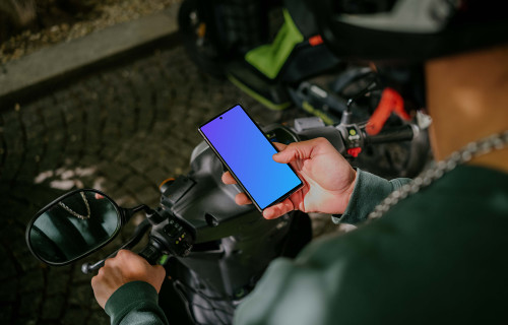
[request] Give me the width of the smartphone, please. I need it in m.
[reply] 0.075
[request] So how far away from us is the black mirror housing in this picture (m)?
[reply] 0.647
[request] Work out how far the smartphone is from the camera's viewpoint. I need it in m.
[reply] 0.691
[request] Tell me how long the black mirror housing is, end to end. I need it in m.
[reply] 0.137
